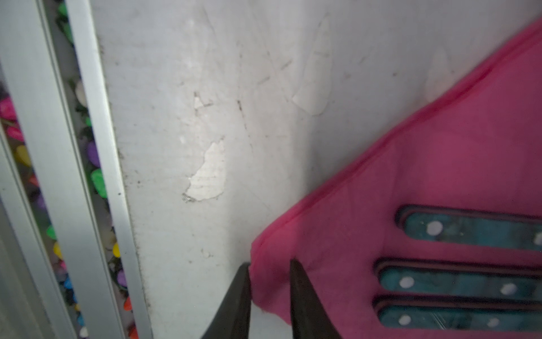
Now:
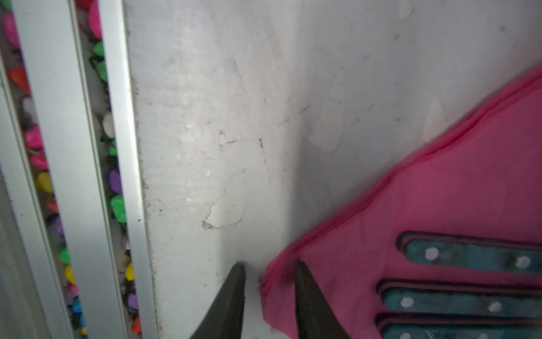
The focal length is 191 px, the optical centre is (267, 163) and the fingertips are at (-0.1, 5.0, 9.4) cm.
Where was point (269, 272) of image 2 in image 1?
[256, 249]
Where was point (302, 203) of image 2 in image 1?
[288, 173]
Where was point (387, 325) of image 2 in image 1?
[384, 307]
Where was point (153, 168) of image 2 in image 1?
[127, 136]
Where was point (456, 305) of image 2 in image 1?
[463, 286]
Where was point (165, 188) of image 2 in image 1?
[141, 157]
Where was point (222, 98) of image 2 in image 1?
[194, 54]
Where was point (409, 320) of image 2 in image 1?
[409, 302]
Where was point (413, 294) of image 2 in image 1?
[413, 273]
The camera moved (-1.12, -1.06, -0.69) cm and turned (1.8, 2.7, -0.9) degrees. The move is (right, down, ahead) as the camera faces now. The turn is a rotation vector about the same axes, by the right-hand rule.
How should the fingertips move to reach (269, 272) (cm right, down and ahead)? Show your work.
Match in image 1: (256, 249)
Lens distortion: small
Without the rotation = (256, 249) rotated by (-1.8, -2.7, 0.9) degrees = (245, 256)
Shift in x = 245 - 269 = -24 px
Pixels from centre = 245 - 267 = -22 px
Depth = (focal length * move right - pixels from centre * move ahead) / shift = (191 * (-1.12) - (-22) * (-0.69)) / (-24) = (-213.92 - 15.18) / (-24) = -229.1 / (-24) = 9.5 cm
Right of the camera ~ 0.1 cm
Down from the camera ~ 5.1 cm
Offset = (right, down, depth) - fingertips = (0.1, 5.1, 9.5) - (-0.1, 5.0, 9.4) = (0.2, 0.1, 0.1) cm
Between the fingers? yes
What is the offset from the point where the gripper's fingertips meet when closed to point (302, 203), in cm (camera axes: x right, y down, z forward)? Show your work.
Match in image 1: (288, 173)
Lens distortion: small, but non-square pixels can throw off triangulation
Depth by eye ~ 8.9 cm
Right of the camera ~ 1.6 cm
Down from the camera ~ 1.7 cm
Offset = (right, down, depth) - fingertips = (1.6, 1.7, 8.9) - (-0.1, 5.0, 9.4) = (1.7, -3.3, -0.5) cm
Between the fingers? no
